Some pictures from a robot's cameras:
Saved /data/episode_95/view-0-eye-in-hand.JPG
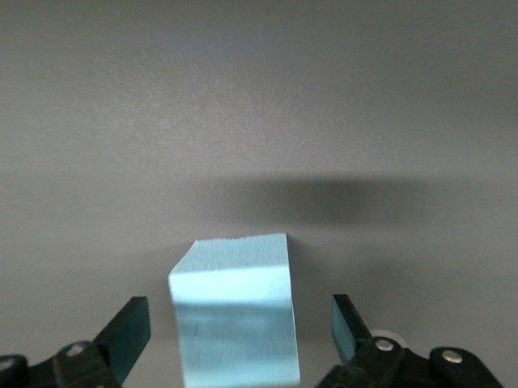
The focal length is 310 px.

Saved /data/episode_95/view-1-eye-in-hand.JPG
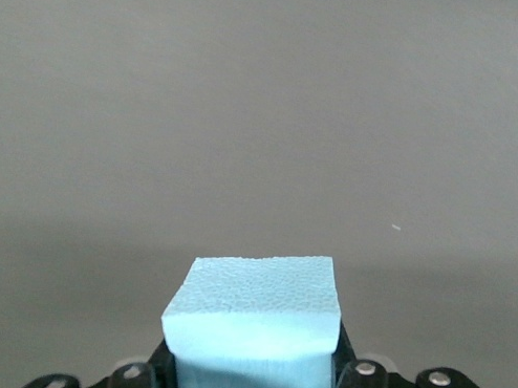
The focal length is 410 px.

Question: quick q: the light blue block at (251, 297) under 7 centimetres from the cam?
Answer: No.

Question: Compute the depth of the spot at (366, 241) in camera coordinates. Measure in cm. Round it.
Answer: About 39 centimetres.

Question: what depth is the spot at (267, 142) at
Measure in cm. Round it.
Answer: About 38 centimetres.

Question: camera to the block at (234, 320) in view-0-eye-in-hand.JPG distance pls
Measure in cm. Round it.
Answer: About 15 centimetres.

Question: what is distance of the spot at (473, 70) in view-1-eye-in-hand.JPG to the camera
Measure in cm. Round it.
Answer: About 36 centimetres.

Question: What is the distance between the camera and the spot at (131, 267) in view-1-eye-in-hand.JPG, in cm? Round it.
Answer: About 41 centimetres.

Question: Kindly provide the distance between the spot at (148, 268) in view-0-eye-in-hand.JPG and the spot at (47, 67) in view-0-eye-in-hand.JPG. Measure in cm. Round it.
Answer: About 14 centimetres.

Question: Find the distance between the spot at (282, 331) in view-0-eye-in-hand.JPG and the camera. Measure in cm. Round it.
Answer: About 15 centimetres.

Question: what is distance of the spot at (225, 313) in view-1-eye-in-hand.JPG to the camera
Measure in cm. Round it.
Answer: About 13 centimetres.

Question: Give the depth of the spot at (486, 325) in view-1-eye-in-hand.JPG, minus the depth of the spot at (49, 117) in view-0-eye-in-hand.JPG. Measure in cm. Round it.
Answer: 20 centimetres.

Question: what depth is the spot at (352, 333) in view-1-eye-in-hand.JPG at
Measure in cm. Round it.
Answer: About 41 centimetres.

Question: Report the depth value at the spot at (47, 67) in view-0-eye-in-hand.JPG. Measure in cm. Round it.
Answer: About 19 centimetres.

